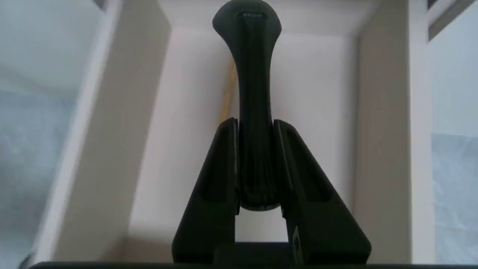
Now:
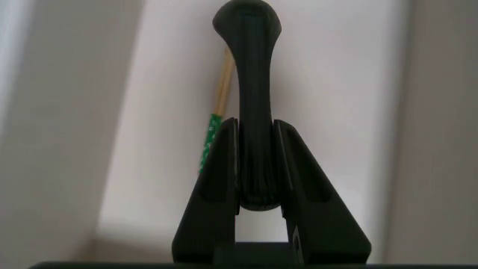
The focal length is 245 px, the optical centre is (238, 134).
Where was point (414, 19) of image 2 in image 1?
[359, 66]
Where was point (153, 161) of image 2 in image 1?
[172, 177]
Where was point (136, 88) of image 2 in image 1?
[159, 123]
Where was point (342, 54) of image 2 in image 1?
[311, 92]
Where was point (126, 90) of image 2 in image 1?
[152, 124]
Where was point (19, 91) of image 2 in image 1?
[94, 127]
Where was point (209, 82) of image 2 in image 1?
[213, 117]
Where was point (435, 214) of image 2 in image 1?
[375, 203]
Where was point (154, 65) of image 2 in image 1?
[172, 105]
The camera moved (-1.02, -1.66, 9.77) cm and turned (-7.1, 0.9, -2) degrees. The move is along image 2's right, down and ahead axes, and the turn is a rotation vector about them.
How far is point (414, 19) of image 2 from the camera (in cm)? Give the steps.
Match in image 1: (359, 66)
Lens distortion: small
Without the rotation = (359, 66) rotated by (7.1, -0.9, 2) degrees = (362, 37)
Shift in x = 362 - 414 = -52 px
Pixels from centre = 362 - 238 = 124 px
Depth = (focal length × move right - pixels from centre × move ahead) / shift = (245 × (-1.02) - 124 × 9.77) / (-52) = (-249.9 - 1211.48) / (-52) = -1461.38 / (-52) = 28.1 cm
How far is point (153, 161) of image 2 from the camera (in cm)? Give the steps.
Match in image 1: (172, 177)
Lens distortion: small
Without the rotation = (172, 177) rotated by (7.1, -0.9, 2) degrees = (168, 144)
Shift in y = 144 - 161 = -17 px
Pixels from centre = 144 - 134 = 10 px
Depth = (focal length × move down - pixels from centre × move ahead) / shift = (245 × (-1.66) - 10 × 9.77) / (-17) = (-406.7 - 97.7) / (-17) = -504.4 / (-17) = 29.7 cm
